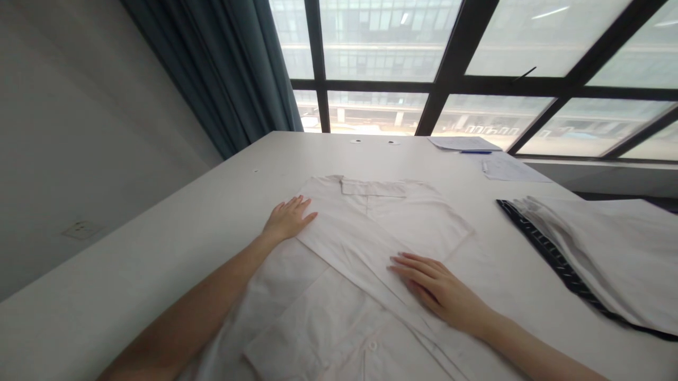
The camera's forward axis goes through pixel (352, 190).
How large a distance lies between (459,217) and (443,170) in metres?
0.304

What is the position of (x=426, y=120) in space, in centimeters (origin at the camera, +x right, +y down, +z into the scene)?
(55.4, -69.4, 123.8)

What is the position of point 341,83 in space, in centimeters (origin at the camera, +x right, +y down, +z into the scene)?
(-7.9, -97.5, 113.6)

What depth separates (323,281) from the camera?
0.290 m

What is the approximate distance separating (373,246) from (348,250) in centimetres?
5.2

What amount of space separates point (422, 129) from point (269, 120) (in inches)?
44.20

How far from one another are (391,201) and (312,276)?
0.969ft

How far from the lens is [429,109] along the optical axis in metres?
1.165

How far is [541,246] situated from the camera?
13.59 inches

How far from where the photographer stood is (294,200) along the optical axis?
443 mm

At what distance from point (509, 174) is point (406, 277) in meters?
0.662

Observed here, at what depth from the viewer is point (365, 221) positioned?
405 mm

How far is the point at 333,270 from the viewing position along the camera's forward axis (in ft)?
1.000

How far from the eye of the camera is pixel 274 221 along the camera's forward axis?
35.7 centimetres

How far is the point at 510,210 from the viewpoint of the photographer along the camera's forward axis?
43.7cm

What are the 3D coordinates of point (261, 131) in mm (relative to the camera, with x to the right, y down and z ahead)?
(-655, -566, 1194)

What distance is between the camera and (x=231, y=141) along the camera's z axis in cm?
121.0
